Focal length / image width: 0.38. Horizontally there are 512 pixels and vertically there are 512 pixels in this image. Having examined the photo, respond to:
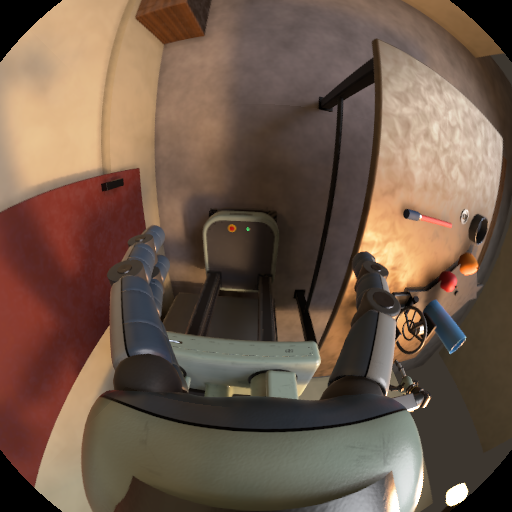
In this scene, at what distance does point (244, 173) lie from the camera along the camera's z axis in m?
1.235

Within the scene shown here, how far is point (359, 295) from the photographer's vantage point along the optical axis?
9.0 cm

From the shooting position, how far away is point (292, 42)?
2.400 feet

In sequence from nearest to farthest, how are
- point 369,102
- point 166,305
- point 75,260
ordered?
point 75,260, point 369,102, point 166,305

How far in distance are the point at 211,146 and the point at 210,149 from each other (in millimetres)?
22

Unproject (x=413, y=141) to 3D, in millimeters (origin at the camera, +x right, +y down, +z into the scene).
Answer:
(524, -381, 410)

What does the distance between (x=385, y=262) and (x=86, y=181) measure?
1.282 m

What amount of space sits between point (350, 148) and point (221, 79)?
1.019 metres

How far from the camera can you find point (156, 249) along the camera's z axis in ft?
0.353

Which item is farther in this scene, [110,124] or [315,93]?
[315,93]

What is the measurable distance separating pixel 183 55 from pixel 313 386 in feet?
13.336

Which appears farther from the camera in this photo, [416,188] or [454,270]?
[454,270]

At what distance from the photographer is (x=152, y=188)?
4.005 feet

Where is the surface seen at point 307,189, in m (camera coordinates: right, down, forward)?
(0.363, -0.468, 1.275)

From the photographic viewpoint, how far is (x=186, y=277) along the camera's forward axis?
165.1 centimetres

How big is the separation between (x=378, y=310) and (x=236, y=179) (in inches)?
51.98

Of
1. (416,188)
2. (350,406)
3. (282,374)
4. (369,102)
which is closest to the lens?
(350,406)

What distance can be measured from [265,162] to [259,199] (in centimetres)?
26.6

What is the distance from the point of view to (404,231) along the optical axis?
1.854ft

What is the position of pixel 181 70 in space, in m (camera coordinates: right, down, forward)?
(-0.527, -1.313, 0.843)

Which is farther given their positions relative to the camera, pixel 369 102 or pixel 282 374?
pixel 369 102

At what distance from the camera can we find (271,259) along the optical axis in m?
1.249

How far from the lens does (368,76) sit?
0.424 meters
